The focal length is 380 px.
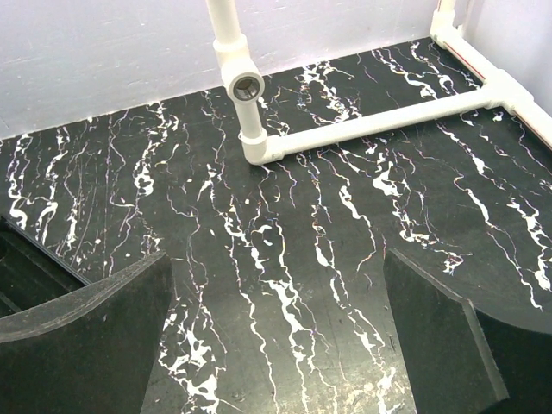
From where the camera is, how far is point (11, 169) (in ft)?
1.84

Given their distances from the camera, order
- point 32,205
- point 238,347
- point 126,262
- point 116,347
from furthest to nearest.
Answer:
point 32,205, point 126,262, point 238,347, point 116,347

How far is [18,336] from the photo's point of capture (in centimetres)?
6.7

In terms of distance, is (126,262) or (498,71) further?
(498,71)

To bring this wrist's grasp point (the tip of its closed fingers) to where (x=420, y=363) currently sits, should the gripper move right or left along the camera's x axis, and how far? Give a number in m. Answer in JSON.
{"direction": "right", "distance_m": 0.042}

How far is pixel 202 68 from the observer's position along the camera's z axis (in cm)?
60.8

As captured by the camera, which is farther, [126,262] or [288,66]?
[288,66]

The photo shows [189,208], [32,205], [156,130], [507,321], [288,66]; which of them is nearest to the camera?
[507,321]

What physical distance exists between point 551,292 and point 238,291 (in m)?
0.32

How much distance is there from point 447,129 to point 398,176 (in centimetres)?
11.4

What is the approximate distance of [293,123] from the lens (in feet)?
1.82

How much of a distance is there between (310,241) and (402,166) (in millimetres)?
164

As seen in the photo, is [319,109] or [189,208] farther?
[319,109]

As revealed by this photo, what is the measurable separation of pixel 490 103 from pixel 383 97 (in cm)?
14.8

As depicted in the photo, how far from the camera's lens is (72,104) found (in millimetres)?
597

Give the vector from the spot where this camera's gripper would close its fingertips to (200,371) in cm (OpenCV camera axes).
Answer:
(-7.3, 13.6, 20.6)

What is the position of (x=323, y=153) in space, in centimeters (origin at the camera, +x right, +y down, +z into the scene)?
(6.5, -7.2, 51.1)

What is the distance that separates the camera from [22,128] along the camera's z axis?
0.60 m

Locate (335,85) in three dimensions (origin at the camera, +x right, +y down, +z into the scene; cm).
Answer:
(9.5, -19.5, 60.0)

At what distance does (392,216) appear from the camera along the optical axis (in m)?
0.44

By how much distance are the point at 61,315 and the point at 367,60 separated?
64.5 cm

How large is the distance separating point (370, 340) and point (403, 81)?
0.42 m

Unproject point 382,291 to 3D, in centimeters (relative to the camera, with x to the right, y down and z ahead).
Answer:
(11.1, 8.7, 38.4)

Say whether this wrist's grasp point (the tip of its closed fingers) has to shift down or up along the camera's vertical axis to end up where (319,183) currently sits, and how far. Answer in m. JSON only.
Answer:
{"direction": "up", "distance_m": 0.051}

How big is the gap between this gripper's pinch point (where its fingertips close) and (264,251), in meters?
0.28

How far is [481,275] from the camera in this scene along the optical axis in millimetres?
382

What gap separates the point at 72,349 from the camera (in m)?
0.08
